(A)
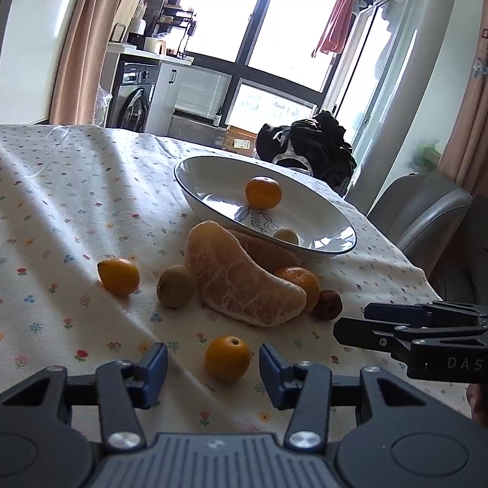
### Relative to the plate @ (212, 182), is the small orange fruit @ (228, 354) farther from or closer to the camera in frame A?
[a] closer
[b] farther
a

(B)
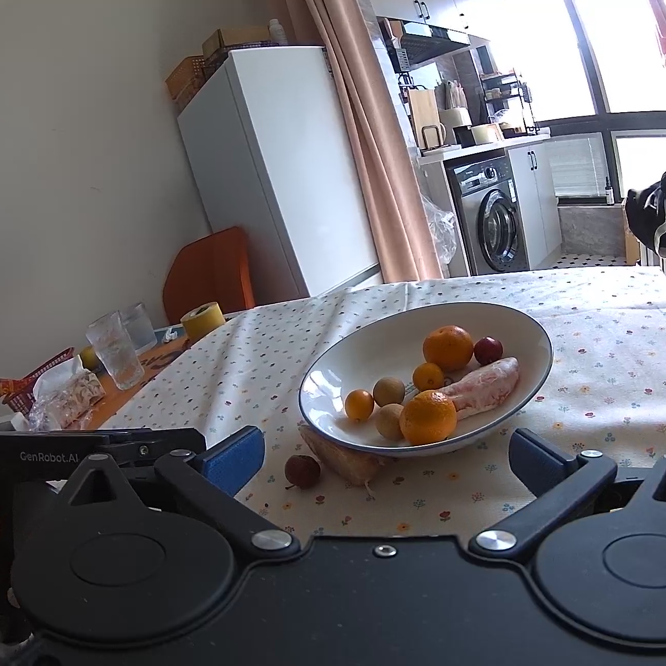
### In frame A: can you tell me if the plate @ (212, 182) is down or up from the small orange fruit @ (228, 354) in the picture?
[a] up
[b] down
a

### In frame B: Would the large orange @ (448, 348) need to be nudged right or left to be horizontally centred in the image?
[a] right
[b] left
b

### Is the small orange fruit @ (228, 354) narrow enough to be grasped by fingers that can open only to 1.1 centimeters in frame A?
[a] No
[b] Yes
a

